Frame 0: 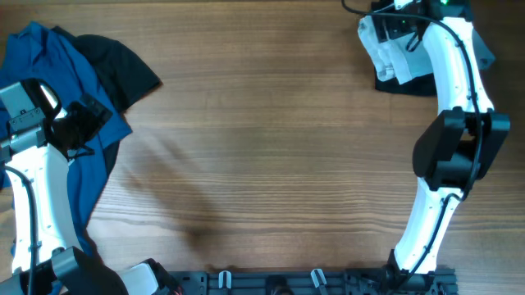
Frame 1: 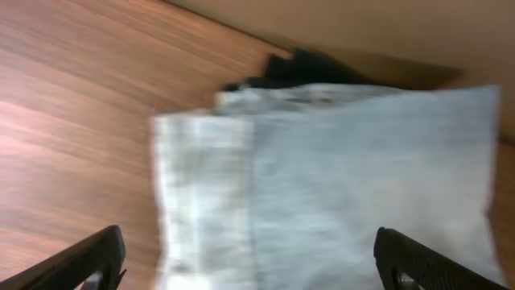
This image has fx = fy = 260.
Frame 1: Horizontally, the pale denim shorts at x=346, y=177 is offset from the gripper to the right.
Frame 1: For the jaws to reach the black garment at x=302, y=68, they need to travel 44 mm to the right, 33 mm up and 187 mm forward.
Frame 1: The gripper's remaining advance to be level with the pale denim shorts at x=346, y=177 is 105 mm.
